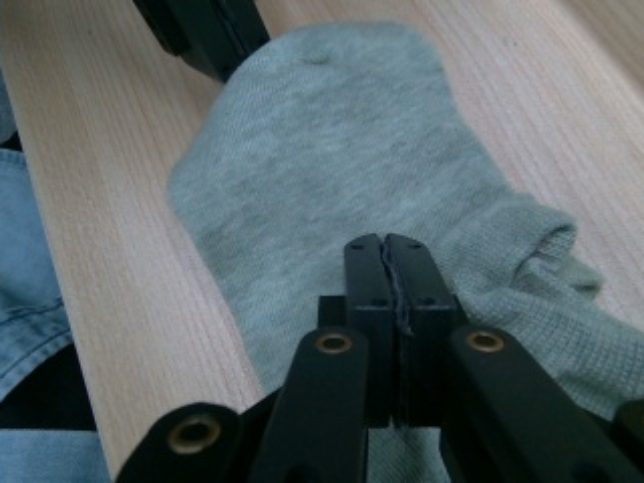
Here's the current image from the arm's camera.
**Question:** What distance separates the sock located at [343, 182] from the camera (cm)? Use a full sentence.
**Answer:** Relative to the camera, the sock located at [343, 182] sits at a depth of 11 cm.

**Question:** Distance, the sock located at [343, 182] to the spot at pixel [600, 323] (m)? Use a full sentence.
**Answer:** A string stretched from the sock located at [343, 182] to the spot at pixel [600, 323] would measure 0.06 m.

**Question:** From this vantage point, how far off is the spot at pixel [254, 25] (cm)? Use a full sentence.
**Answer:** In camera coordinates, the spot at pixel [254, 25] has a depth of 11 cm.

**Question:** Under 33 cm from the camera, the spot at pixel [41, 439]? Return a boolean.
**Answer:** true

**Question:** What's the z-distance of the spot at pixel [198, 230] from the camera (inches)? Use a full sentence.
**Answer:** Seen from the camera, the spot at pixel [198, 230] lies at a depth of 4 in.

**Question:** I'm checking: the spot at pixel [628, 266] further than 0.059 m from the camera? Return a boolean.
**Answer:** true

